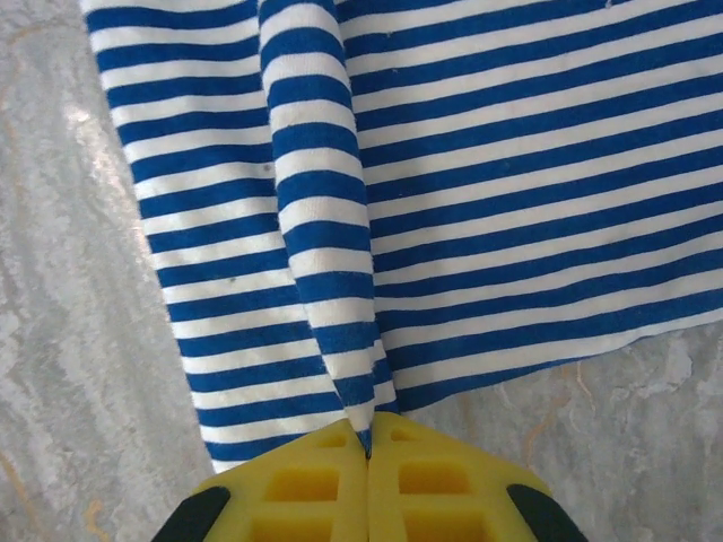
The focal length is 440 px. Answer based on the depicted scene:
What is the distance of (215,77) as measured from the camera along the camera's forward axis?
0.111 meters

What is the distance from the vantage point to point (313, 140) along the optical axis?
9.1 cm

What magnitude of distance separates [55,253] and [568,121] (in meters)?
0.144

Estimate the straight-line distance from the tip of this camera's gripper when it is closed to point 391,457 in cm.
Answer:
2.2

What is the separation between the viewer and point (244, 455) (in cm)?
11.4

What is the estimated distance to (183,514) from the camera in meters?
0.058

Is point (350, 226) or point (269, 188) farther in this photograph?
point (269, 188)

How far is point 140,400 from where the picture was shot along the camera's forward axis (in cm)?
12.6

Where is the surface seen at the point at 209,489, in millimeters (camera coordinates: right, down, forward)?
(-22, 32, 64)

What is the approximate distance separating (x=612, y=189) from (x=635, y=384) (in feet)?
0.178

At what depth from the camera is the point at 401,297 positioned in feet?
0.381

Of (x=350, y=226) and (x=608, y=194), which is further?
(x=608, y=194)

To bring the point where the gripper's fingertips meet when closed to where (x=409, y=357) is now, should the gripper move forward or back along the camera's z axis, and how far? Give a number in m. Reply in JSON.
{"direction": "forward", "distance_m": 0.023}

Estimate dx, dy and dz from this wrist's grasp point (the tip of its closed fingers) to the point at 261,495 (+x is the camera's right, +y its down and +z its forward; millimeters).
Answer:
(-16, -3, -30)

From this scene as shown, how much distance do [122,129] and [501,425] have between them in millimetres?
128

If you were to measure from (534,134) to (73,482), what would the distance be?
16.3cm

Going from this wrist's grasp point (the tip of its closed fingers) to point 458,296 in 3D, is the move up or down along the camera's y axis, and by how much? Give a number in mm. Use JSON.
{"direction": "up", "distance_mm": 29}

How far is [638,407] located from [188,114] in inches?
5.66

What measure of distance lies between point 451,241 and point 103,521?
13.0 centimetres

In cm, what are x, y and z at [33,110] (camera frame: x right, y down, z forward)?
(-9.1, -4.5, 12.0)

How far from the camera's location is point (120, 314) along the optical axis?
0.124m

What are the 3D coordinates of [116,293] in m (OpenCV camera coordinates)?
(-0.069, 0.006, 0.124)

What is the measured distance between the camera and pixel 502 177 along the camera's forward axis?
0.374 ft

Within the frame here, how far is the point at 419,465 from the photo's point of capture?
0.071 m
